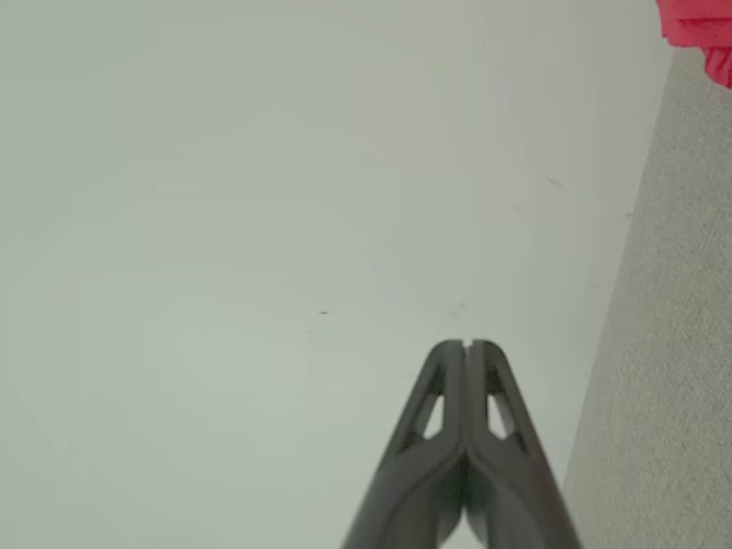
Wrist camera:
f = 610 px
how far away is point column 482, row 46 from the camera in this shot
0.334 m
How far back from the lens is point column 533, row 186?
0.353 m
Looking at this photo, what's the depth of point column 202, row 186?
0.397 m
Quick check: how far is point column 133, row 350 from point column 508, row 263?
0.259 m
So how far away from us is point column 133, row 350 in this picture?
0.445 m
